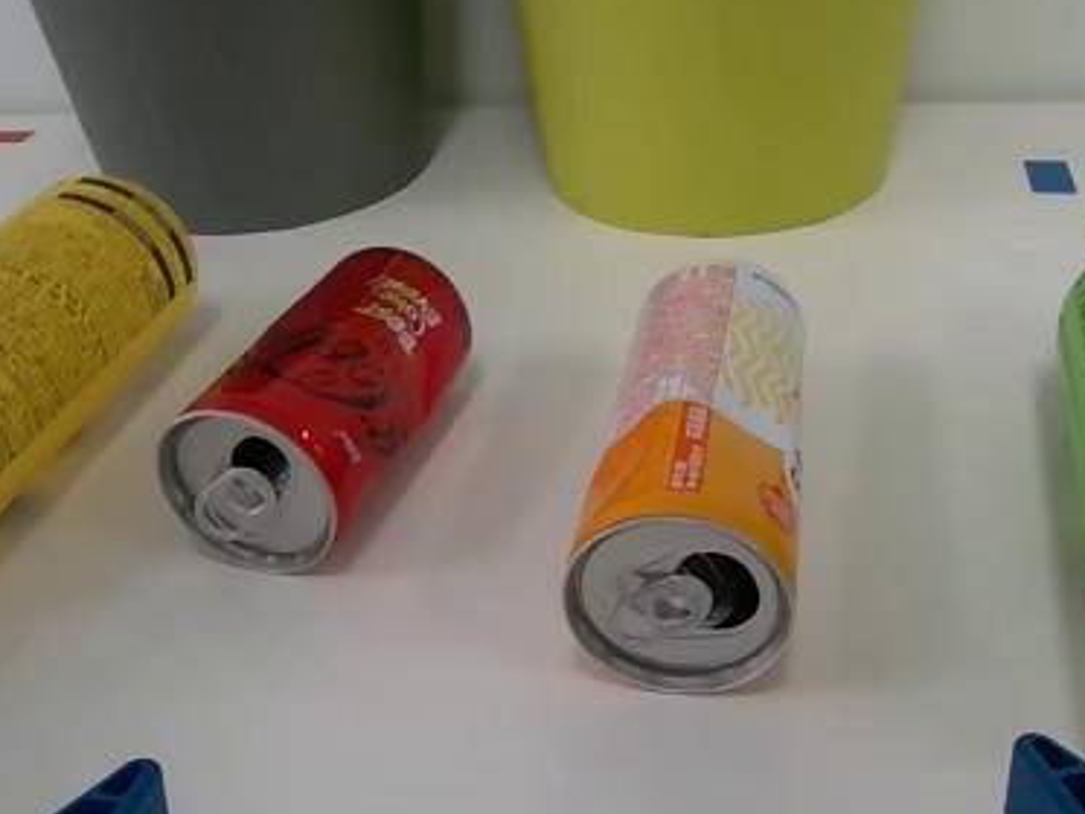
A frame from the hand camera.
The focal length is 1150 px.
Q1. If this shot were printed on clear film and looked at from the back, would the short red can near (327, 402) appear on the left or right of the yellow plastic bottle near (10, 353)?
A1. Left.

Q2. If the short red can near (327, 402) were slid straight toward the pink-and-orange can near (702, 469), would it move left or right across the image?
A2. Right.

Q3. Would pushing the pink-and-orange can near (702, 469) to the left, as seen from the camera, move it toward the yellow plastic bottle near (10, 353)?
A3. Yes.

